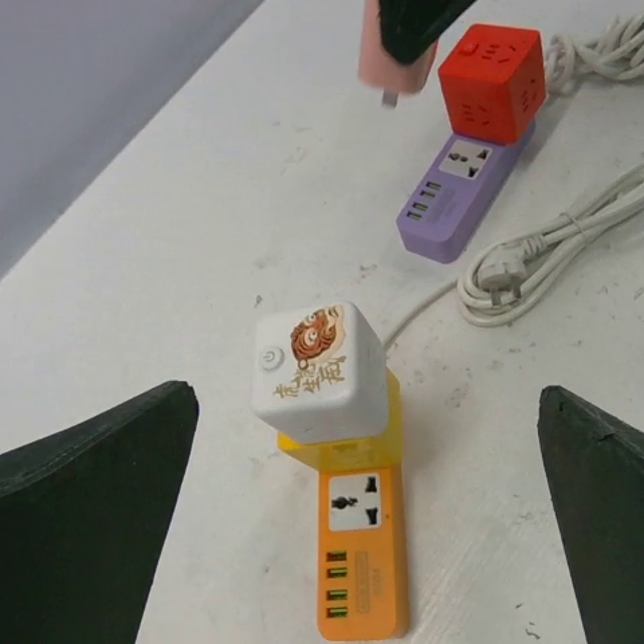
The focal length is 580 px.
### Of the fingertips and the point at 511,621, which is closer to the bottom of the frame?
The point at 511,621 is closer to the bottom edge than the fingertips.

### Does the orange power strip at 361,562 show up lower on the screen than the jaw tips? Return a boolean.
True.

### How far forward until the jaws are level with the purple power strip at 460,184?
The approach-axis offset between the TCP and the purple power strip at 460,184 is 29.5 cm.

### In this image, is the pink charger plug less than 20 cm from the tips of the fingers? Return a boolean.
True

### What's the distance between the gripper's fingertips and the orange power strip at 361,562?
Distance from the claw tips to the orange power strip at 361,562 is estimated at 23.3 cm.

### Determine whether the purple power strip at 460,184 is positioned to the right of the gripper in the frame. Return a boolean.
True

